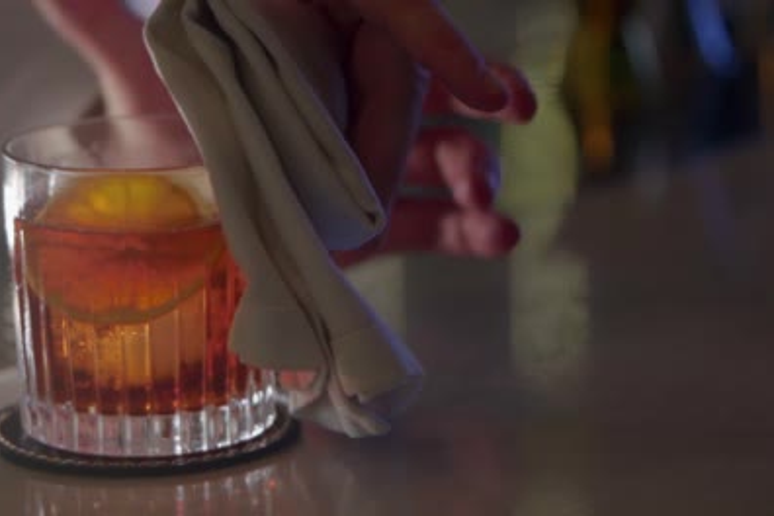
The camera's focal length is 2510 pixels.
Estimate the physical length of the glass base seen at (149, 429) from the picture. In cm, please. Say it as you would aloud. Eight centimetres
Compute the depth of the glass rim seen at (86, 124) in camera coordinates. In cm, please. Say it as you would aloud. Eighty-three centimetres
